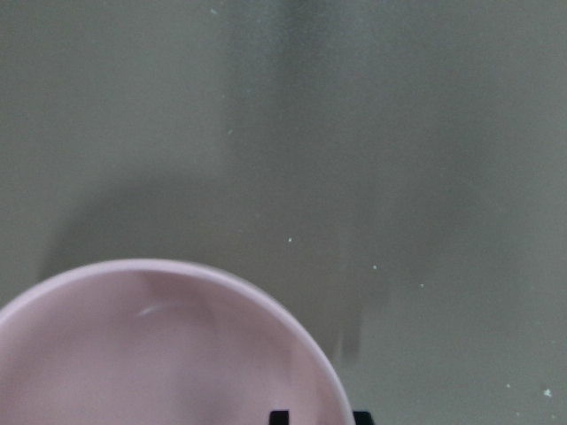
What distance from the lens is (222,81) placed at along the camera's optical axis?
173mm

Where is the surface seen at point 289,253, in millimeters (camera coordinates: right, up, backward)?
(2, -19, -179)

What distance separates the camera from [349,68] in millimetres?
173

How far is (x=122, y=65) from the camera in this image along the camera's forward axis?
173 millimetres

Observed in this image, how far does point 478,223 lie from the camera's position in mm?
178

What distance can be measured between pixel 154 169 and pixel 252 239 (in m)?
0.05

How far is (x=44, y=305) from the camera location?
0.16m

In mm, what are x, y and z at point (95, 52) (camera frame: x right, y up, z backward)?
(-80, 67, -173)

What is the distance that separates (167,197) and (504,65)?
0.15 m

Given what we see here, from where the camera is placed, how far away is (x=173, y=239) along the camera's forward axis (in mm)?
179

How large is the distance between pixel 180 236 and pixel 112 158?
0.04 m

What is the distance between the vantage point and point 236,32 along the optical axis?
17.2cm

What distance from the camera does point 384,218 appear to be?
0.584 feet

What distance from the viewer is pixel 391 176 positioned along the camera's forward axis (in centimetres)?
17.7

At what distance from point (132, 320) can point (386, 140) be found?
0.433 ft

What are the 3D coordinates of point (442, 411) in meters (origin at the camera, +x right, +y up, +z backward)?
(0.071, -0.090, -0.185)

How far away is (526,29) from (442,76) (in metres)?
0.04

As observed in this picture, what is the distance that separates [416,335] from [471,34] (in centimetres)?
13.1
